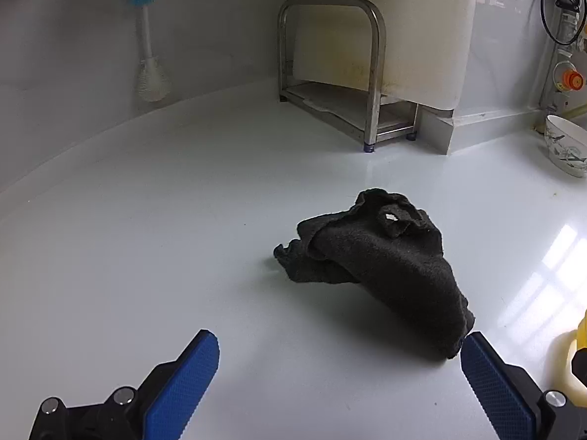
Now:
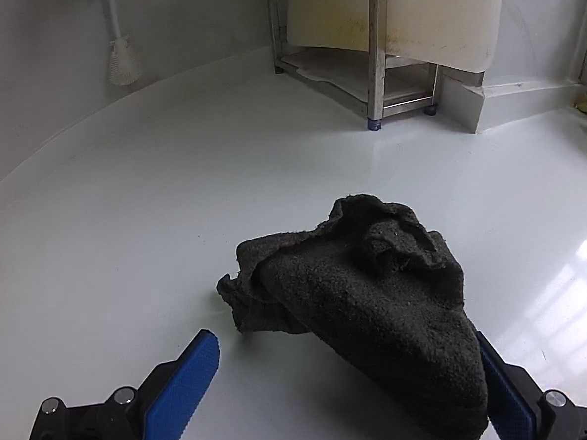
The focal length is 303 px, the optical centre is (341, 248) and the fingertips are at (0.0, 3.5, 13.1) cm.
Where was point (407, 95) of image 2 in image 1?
[394, 124]
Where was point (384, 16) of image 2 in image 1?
[381, 65]
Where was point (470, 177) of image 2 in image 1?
[442, 186]
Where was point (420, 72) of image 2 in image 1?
[404, 107]
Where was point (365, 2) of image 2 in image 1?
[367, 52]
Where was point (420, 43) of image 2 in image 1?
[407, 87]
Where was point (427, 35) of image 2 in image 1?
[412, 80]
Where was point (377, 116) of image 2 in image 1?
[372, 141]
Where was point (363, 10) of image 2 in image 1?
[364, 58]
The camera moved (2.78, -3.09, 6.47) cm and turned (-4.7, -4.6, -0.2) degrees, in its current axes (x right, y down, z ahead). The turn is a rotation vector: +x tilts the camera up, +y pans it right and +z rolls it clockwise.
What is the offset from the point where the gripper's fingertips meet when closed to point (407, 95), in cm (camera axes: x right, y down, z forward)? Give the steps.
Same point in image 1: (394, 124)
Lens distortion: too large to triangulate
Depth by eye ≈ 24.3 cm
Right of the camera ≈ 5.9 cm
Down from the camera ≈ -13.8 cm
From the fingertips = (right, down, depth) - fingertips = (5.9, -13.8, 24.3) - (0.0, 3.5, 13.1) = (5.9, -17.3, 11.2) cm
Between the fingers? no
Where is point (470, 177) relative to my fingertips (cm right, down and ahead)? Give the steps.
Same point in image 1: (442, 186)
Lens distortion: too large to triangulate
Depth by eye ≈ 20.4 cm
Right of the camera ≈ 9.5 cm
Down from the camera ≈ -5.3 cm
From the fingertips = (right, down, depth) - fingertips = (9.5, -5.3, 20.4) - (0.0, 3.5, 13.1) = (9.5, -8.8, 7.3) cm
Between the fingers? no
